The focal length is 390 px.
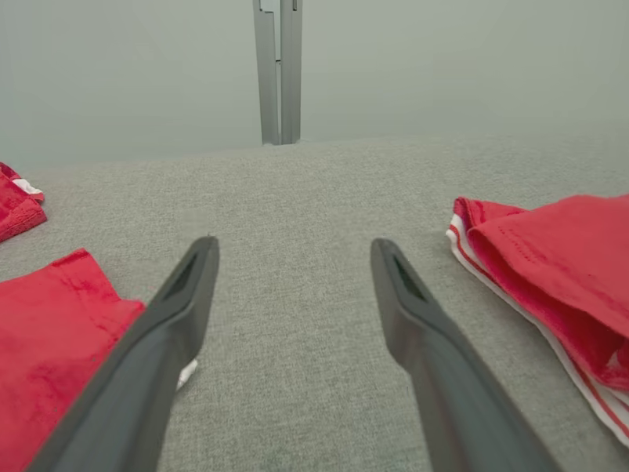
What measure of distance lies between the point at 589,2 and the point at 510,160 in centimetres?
61.7

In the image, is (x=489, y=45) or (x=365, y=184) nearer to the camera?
(x=365, y=184)

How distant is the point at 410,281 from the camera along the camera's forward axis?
96mm

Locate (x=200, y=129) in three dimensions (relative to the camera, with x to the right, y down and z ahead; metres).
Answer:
(-0.213, -0.200, 0.697)

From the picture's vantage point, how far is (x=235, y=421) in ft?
0.56

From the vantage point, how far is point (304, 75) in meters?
0.69

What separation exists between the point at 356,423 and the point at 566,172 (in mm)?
324

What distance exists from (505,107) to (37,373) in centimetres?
92.8

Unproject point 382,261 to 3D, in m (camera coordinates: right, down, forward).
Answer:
(0.018, 0.007, 0.102)

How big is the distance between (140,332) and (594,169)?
435 mm

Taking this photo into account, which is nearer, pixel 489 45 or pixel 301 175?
pixel 301 175

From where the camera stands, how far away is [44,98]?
1.950 feet

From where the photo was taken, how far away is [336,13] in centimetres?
64.4

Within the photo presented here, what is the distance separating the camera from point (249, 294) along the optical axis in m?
0.23

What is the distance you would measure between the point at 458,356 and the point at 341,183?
0.899 feet

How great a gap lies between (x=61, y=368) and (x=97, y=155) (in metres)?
0.64

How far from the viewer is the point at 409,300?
0.09 m

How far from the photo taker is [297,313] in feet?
0.72

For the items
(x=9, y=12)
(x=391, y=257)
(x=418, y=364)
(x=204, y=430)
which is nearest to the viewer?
(x=418, y=364)

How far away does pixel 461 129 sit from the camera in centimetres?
84.3

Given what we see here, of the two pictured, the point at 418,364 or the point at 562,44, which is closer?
the point at 418,364

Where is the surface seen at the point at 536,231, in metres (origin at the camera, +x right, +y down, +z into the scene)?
(0.127, -0.003, 0.227)

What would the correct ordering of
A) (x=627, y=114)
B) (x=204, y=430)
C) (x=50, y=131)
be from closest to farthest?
(x=204, y=430) < (x=50, y=131) < (x=627, y=114)
